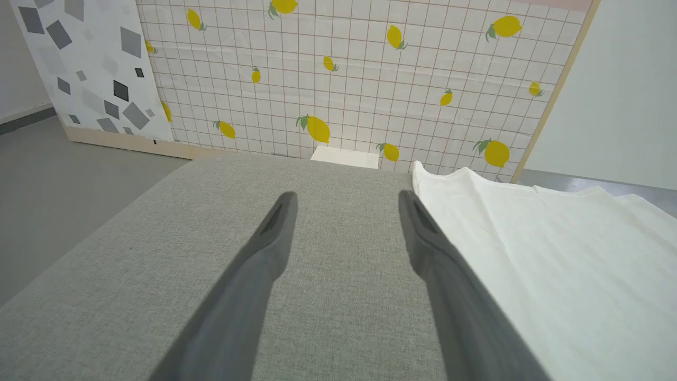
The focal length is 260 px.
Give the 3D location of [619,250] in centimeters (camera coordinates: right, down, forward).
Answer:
(30.6, 7.4, 26.3)

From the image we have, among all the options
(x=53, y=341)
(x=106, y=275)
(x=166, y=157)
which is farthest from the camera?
(x=166, y=157)

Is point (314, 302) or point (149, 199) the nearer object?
point (314, 302)

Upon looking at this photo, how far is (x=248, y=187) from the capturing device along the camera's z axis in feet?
1.10

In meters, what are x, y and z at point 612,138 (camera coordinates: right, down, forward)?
(1.036, -0.158, 0.920)

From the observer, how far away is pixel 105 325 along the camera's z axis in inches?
6.97

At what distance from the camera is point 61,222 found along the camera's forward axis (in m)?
0.77

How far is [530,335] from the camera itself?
181 millimetres

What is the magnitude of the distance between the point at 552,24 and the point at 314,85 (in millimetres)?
665

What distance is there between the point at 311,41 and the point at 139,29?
0.56 metres

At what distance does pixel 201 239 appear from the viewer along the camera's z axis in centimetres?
25.1

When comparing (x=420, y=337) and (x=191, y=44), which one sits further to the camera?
(x=191, y=44)

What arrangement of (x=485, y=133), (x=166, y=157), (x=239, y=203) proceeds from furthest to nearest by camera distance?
(x=166, y=157) > (x=485, y=133) > (x=239, y=203)

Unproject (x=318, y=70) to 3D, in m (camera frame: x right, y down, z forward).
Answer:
(-0.052, -0.344, 0.806)

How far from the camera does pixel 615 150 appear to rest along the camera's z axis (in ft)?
3.08

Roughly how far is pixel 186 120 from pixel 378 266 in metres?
1.01

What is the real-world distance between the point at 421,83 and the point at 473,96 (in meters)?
0.16

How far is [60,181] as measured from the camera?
91.9 cm

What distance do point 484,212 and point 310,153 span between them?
0.72 m

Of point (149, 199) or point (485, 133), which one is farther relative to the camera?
point (485, 133)

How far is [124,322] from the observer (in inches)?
7.07

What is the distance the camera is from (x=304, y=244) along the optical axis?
248 millimetres

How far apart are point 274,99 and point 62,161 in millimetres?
939
